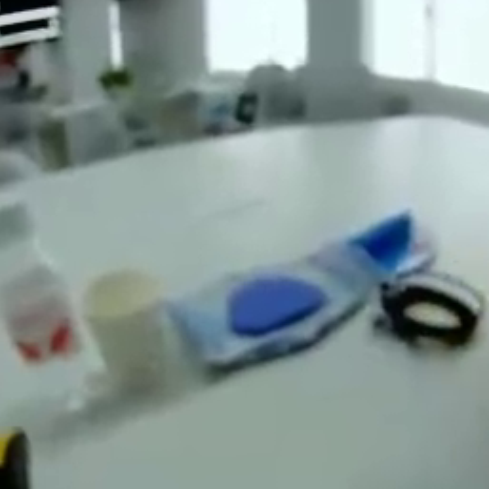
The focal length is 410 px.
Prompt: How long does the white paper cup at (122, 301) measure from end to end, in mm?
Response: 103 mm

